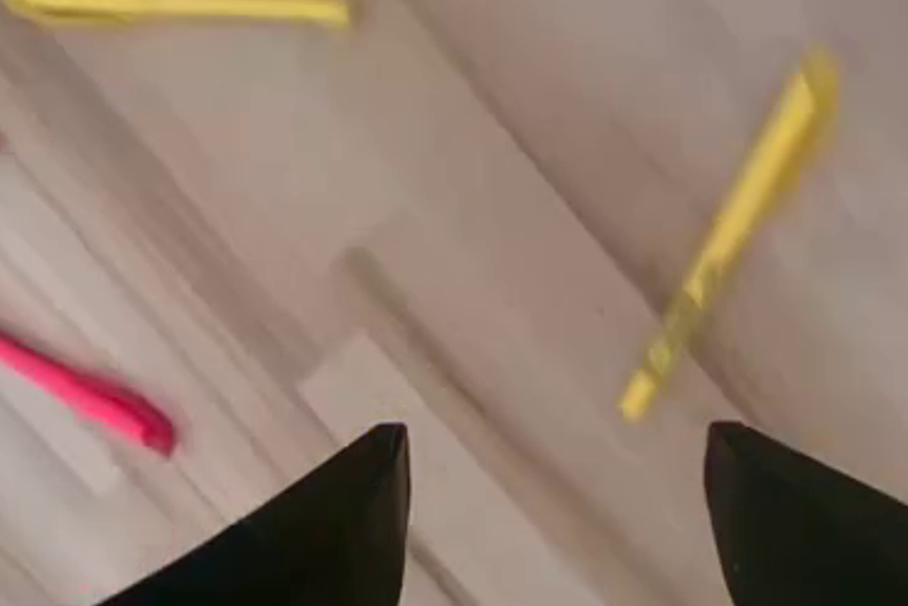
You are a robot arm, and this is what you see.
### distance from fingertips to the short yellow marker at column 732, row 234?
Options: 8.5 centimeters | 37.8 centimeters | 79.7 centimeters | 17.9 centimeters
17.9 centimeters

